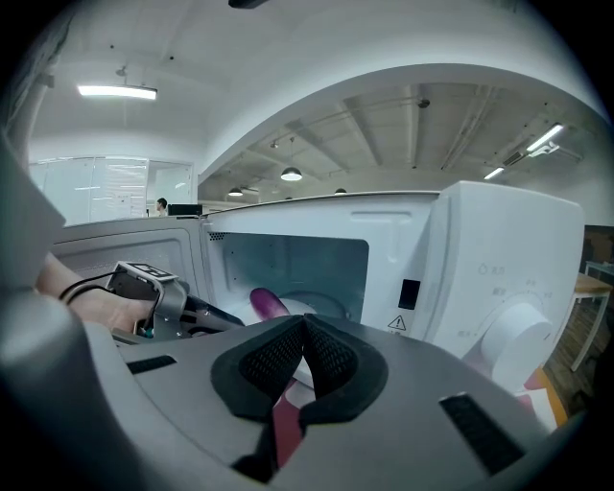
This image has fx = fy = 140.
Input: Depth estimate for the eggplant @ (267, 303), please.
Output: 24cm
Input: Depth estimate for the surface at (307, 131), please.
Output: 311cm
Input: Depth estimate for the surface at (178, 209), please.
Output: 122cm
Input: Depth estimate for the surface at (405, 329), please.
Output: 8cm
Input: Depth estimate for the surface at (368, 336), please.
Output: 7cm
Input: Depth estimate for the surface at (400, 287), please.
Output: 9cm
